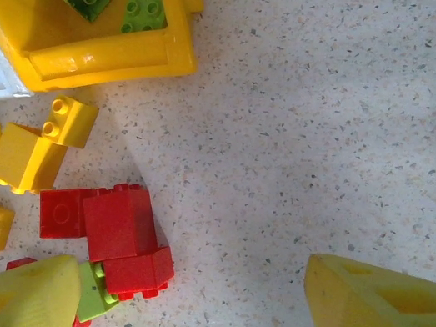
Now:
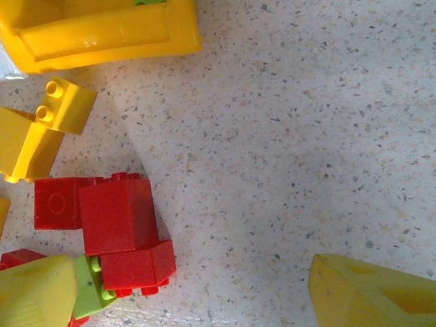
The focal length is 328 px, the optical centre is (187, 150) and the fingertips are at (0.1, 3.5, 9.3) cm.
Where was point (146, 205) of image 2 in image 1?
[146, 214]
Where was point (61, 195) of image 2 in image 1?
[65, 205]
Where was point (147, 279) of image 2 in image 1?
[148, 282]
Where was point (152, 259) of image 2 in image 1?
[152, 264]
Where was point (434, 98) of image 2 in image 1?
[405, 115]
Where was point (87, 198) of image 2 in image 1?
[91, 208]
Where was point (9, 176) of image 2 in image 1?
[16, 188]
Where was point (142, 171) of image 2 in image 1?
[142, 182]
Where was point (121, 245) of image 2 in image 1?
[123, 251]
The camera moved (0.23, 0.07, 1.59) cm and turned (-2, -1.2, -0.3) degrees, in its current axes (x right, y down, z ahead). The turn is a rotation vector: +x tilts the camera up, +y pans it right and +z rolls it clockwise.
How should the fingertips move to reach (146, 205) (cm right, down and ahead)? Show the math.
Same point in image 1: (146, 214)
Lens distortion: small
With the camera's turn undone = (146, 214) rotated by (2, 1.2, 0.3) degrees = (153, 202)
Disparity in x = 153 - 146 = 7 px, too small to triangulate
Depth by eye ~ 19.4 cm
Right of the camera = (x - centre x) * depth / focal length = (146 - 187) * 19.4 / 328 = -2.4 cm
Down from the camera = (y - centre y) * depth / focal length = (205 - 150) * 19.4 / 328 = 3.3 cm
Offset = (right, down, depth) - fingertips = (-2.4, 3.3, 19.4) - (0.1, 3.5, 9.3) = (-2.5, -0.2, 10.1) cm
Is that point where the fingertips would close? no
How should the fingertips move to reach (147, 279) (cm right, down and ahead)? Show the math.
Same point in image 1: (148, 282)
Lens distortion: small, but there's too little parallax to triangulate reliably
Depth by eye ~ 16.9 cm
Right of the camera = (x - centre x) * depth / focal length = (147 - 187) * 16.9 / 328 = -2.1 cm
Down from the camera = (y - centre y) * depth / focal length = (279 - 150) * 16.9 / 328 = 6.6 cm
Offset = (right, down, depth) - fingertips = (-2.1, 6.6, 16.9) - (0.1, 3.5, 9.3) = (-2.2, 3.1, 7.6) cm
Is that point where the fingertips would close? no
